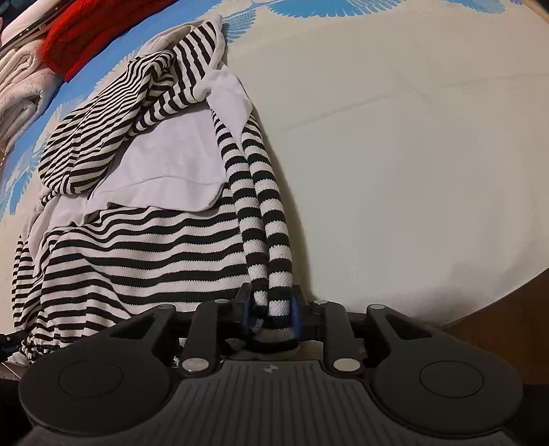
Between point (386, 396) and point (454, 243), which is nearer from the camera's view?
point (386, 396)

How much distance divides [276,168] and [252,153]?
0.047 m

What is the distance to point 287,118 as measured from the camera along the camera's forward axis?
0.226 metres

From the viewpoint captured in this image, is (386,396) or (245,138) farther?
(245,138)

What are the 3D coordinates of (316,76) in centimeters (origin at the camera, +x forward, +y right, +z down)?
(23.6, 4.7, -16.5)

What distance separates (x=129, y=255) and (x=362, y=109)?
248 mm

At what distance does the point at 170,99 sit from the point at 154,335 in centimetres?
27.9

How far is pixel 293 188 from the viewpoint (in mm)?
202

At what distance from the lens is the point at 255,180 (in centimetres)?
15.8

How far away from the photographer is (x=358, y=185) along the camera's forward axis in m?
0.187

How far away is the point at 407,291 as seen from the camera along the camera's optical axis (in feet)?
0.505

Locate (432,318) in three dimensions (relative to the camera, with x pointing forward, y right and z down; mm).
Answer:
(143, 109, 60)

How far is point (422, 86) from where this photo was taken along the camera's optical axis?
0.195 m

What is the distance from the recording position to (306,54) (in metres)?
0.253

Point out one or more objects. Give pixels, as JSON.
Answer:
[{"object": "folded pale towel", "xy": [20, 89]}]

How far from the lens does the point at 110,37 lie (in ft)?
1.871

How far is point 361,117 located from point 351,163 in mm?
51

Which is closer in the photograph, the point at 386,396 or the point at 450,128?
the point at 386,396
